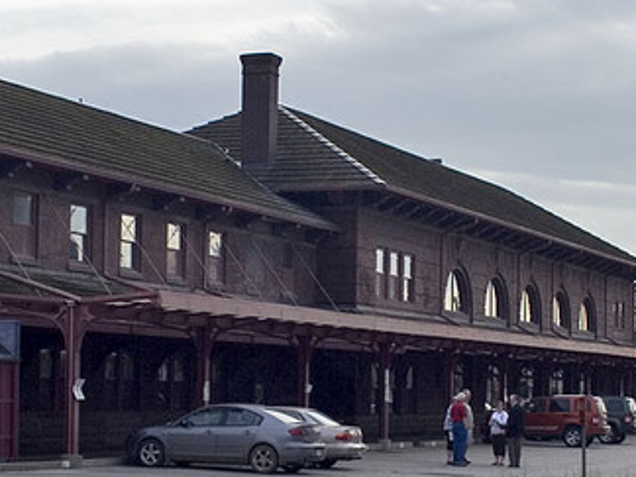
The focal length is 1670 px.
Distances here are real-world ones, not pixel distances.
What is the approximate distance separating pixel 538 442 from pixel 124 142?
17.7m

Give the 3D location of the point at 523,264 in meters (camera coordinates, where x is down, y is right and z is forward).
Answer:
(1.00, 8.03, 65.36)

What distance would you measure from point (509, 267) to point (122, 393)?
88.3 feet

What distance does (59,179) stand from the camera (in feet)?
133

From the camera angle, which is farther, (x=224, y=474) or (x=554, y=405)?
(x=554, y=405)

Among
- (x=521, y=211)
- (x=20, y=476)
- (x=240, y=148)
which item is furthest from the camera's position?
(x=521, y=211)

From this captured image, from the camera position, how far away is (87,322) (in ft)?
108

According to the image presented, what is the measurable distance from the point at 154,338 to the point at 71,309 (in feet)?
28.0

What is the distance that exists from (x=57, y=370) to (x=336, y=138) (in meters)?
20.4

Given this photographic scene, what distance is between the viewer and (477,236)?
61.2 m

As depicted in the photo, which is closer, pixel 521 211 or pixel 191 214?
pixel 191 214

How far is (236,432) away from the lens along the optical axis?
33086mm

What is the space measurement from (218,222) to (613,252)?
33.6m

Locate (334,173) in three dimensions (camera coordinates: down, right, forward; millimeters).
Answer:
(-1992, 516, 51551)

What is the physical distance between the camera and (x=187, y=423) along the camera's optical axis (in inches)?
1334

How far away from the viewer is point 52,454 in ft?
119

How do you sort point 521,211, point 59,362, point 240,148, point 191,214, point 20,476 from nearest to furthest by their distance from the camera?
point 20,476
point 59,362
point 191,214
point 240,148
point 521,211

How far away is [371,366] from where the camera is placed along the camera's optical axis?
168 ft

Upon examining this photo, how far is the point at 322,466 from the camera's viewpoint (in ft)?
113

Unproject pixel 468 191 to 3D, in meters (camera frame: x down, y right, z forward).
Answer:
(-1.81, 5.78, 64.33)

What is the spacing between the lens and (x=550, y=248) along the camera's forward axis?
67.5 metres

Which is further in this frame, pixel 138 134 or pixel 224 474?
pixel 138 134

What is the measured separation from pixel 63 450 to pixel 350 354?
14403mm
